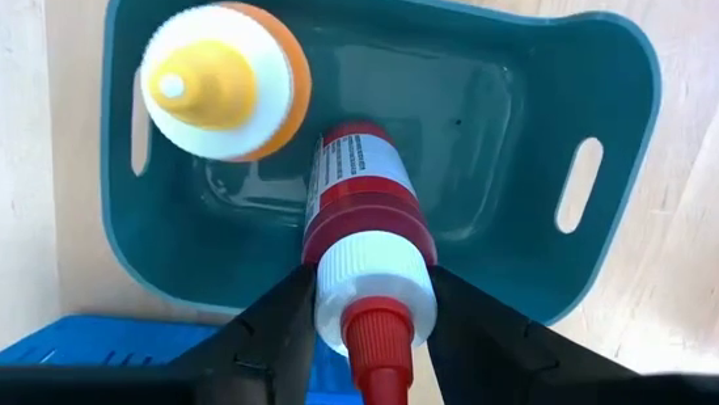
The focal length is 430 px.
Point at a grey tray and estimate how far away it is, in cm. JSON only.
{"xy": [587, 88], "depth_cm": 14.0}
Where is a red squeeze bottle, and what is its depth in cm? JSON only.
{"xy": [356, 199], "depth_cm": 10.6}
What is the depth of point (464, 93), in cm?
17.4
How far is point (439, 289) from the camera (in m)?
0.092
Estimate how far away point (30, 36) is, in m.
0.158
